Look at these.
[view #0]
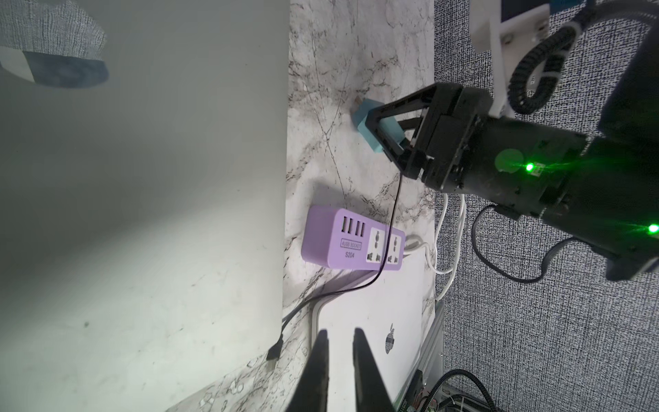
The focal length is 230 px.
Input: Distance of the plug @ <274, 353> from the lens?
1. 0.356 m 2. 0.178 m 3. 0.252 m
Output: 2
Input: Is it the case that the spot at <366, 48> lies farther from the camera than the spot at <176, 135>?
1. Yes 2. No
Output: 1
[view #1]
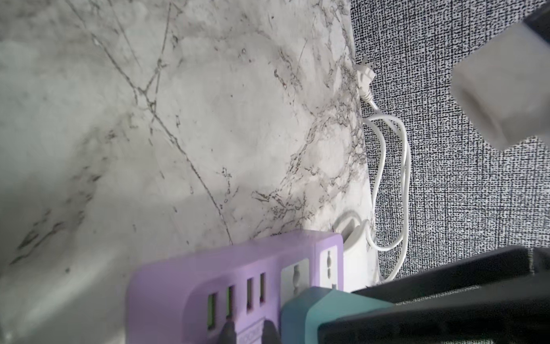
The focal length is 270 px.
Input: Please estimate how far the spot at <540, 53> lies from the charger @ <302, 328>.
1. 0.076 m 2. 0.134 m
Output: 2
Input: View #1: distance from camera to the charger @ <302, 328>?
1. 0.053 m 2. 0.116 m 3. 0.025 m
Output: 2
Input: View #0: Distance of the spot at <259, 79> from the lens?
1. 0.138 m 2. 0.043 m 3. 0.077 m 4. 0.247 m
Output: 1
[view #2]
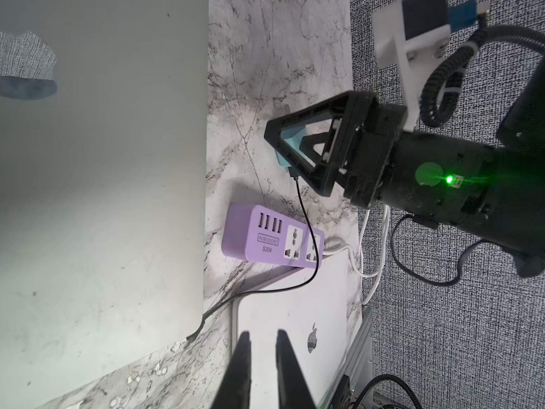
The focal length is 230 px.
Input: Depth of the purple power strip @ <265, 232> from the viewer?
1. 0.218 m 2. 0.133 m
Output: 1
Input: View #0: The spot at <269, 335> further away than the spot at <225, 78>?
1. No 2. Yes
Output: 2
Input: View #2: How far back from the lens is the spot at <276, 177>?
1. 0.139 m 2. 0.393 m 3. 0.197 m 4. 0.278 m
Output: 4
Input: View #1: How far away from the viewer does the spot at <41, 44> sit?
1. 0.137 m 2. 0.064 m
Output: 2
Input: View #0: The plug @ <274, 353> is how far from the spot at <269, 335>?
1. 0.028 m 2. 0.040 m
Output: 1
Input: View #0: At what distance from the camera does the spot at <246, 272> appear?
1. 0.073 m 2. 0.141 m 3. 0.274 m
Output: 2
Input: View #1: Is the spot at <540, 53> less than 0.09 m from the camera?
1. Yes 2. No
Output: 2
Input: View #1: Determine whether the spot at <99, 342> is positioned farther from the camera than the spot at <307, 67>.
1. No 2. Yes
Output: 1
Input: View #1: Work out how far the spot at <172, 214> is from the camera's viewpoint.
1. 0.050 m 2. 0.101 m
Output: 2
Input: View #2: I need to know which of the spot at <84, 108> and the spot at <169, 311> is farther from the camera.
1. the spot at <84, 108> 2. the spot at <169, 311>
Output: 2
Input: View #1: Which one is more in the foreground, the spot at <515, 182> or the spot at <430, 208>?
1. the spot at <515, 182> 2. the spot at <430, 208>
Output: 1
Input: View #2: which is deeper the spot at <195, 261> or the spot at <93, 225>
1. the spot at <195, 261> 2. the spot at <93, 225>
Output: 1
